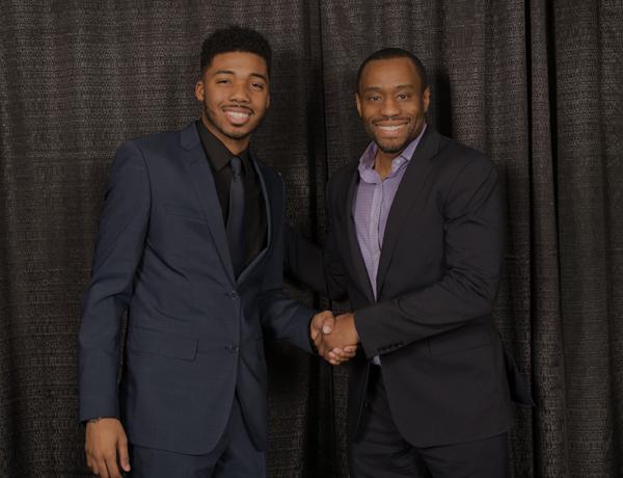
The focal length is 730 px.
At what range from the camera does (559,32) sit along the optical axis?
2.19m

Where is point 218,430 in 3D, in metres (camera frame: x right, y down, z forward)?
(-0.22, 0.46, 1.74)

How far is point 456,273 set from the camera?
6.07 ft

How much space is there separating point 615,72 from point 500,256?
2.51 ft

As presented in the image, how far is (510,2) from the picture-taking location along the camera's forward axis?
7.09 feet

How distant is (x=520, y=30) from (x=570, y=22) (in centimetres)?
16

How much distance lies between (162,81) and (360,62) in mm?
623

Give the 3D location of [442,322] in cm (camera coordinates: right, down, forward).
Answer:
(33, 21, 184)

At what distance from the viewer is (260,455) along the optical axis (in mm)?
1932

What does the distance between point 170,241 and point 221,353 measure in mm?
300

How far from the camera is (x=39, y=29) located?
2.25 meters

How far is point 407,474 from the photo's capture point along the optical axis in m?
1.99

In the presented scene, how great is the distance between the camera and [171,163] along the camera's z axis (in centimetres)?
179

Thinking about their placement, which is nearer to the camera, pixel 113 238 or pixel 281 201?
pixel 113 238

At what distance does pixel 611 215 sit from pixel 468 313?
0.71 metres

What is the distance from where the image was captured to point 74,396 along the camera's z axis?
2.30m

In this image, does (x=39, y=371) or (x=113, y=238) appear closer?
(x=113, y=238)

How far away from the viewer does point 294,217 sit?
235 centimetres

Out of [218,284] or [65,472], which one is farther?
[65,472]

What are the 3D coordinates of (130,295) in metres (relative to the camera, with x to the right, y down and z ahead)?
(-0.44, 0.14, 1.76)

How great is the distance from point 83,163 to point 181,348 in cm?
84
